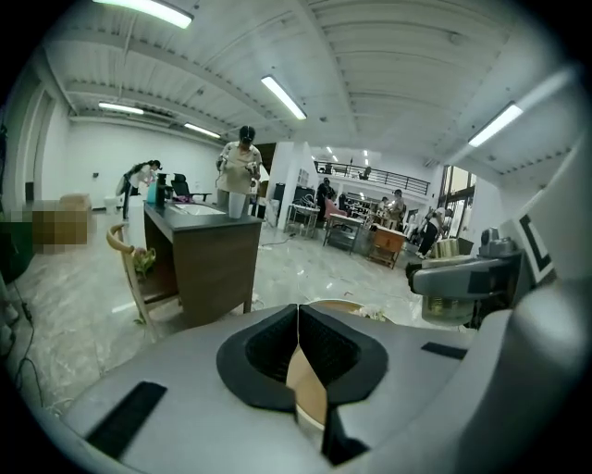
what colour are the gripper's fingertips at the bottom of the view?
they're black.
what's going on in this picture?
it's a fisheye view over a gripper in a big white room with a shiny floor, where several people are standing around desks and tables.
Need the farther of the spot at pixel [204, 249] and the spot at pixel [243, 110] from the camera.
the spot at pixel [243, 110]
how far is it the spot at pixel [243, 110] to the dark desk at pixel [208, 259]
roughly 393 cm
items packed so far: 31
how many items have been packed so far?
31 items
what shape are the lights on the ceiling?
long, thin bars
